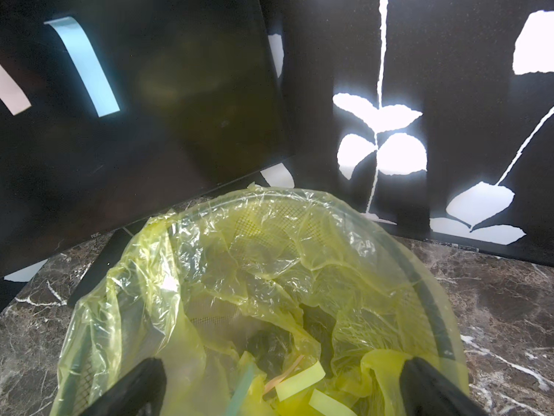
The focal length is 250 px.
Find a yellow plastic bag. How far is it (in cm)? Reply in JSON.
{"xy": [262, 279], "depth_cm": 29.4}
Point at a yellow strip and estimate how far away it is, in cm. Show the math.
Pixel: (311, 376)
Opposite edges: (277, 394), (323, 368)
Apparent size = sqrt((323 - 277)^2 + (394 - 368)^2) = 53 px
True size ≈ 6.6 cm
Distance from the camera = focal length * true size / apparent size = 250 * 6.6 / 53 = 31.1 cm
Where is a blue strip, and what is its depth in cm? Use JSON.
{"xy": [77, 42], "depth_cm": 20.6}
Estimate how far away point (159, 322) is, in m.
0.21
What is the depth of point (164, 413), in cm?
19.4
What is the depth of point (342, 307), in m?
0.27
